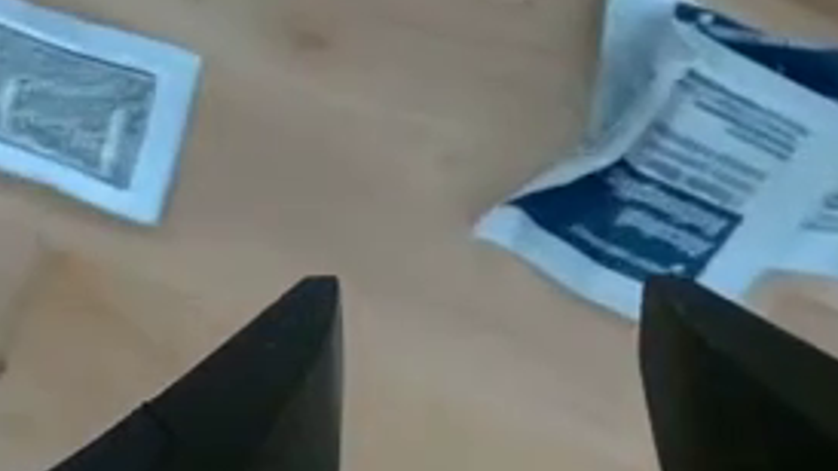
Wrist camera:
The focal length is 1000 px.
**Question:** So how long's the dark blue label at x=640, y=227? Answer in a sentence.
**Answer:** The longest measurement of the dark blue label at x=640, y=227 is around 2.9 centimeters.

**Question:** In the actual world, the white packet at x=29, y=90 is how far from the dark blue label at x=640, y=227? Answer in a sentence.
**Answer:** Between the white packet at x=29, y=90 and the dark blue label at x=640, y=227, the distance is 10.5 centimeters.

